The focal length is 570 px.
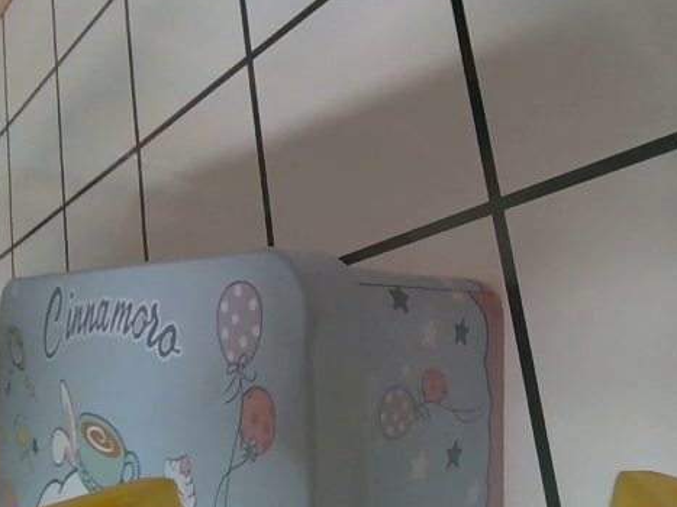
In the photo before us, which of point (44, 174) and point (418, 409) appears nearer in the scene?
point (418, 409)

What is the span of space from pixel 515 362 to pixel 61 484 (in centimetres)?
13.8

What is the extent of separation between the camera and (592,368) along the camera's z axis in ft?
0.454

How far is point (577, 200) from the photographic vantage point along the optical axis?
14.5 cm

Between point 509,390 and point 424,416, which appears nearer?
point 424,416

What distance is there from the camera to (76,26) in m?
0.390

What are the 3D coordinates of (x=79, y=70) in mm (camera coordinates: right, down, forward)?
(-163, -115, 382)

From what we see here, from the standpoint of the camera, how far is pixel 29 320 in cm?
19.1

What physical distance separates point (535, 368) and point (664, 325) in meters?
0.035

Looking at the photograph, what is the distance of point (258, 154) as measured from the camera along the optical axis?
0.243 m

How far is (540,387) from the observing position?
0.147 metres

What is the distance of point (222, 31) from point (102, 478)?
0.651ft

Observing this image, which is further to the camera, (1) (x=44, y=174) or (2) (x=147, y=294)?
(1) (x=44, y=174)

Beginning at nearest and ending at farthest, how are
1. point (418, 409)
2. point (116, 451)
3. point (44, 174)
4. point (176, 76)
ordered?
point (418, 409) → point (116, 451) → point (176, 76) → point (44, 174)

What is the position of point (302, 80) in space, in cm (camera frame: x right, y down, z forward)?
(-1.3, -6.6, 22.7)

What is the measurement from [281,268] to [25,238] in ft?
1.296

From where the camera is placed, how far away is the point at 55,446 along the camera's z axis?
0.574ft

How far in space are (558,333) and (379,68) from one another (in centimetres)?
10.9

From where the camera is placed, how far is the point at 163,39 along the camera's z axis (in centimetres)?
30.7

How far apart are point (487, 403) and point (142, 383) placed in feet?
0.288

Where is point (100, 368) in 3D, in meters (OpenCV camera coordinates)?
(-0.063, 0.031, 0.156)

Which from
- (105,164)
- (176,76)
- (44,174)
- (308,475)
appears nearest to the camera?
(308,475)

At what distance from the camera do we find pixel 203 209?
269 mm
